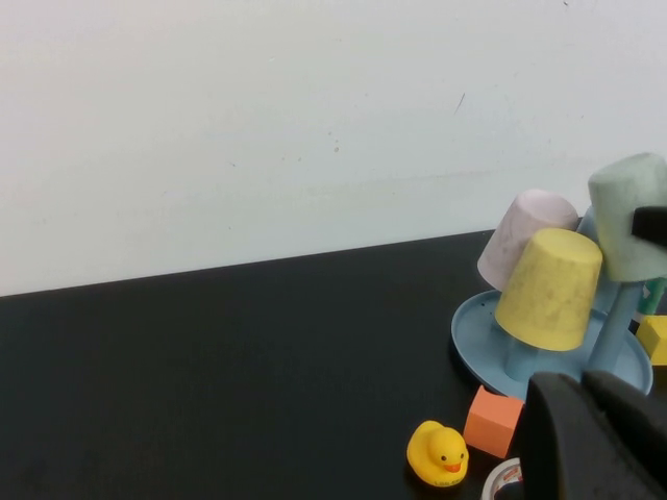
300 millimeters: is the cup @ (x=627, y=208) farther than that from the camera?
yes

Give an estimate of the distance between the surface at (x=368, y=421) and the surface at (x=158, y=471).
167 millimeters

